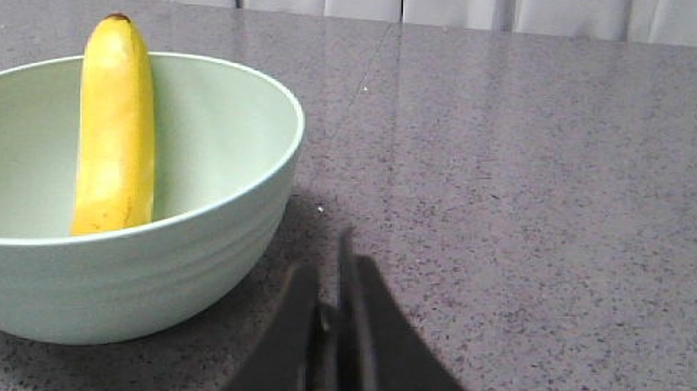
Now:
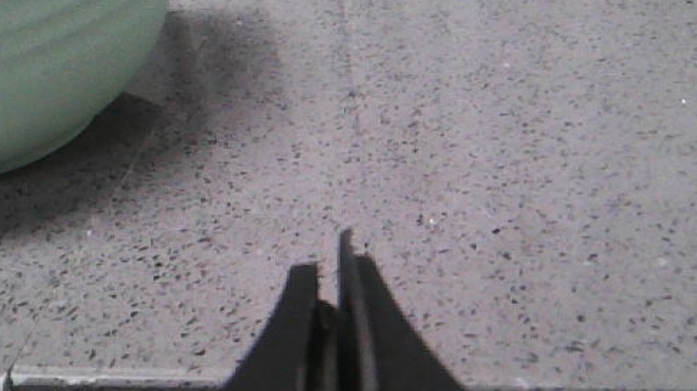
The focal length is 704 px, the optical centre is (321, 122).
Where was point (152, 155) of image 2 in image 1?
[247, 343]
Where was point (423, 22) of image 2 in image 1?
[475, 245]
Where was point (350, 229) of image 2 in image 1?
out of view
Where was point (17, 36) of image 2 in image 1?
[183, 268]
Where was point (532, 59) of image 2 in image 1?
[562, 310]
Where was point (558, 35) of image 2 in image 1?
[586, 287]
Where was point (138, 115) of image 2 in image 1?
[235, 295]
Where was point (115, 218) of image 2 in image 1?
out of view
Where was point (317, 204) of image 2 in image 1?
out of view
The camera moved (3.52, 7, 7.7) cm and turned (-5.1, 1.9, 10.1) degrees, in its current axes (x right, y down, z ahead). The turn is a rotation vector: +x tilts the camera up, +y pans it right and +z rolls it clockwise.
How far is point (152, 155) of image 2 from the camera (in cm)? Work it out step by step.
Same point in image 1: (247, 343)
Lens distortion: small
Without the rotation = (247, 343) rotated by (5.1, -1.9, -10.1) degrees = (259, 288)
Shift in y = 288 - 155 = 133 px
Pixels from centre = 288 - 122 = 166 px
Depth = (focal length · move down - pixels from centre · move ahead) / shift = (704 · 7 - 166 · 7.7) / 133 = (4928 - 1278.2) / 133 = 3649.8 / 133 = 27.4 cm
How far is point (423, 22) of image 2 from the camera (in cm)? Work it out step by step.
Same point in image 1: (475, 245)
Lens distortion: small
Without the rotation = (475, 245) rotated by (5.1, -1.9, -10.1) degrees = (463, 155)
Shift in y = 155 - 22 = 133 px
Pixels from centre = 155 - 122 = 33 px
Depth = (focal length · move down - pixels from centre · move ahead) / shift = (704 · 7 - 33 · 7.7) / 133 = (4928 - 254.1) / 133 = 4673.9 / 133 = 35.1 cm
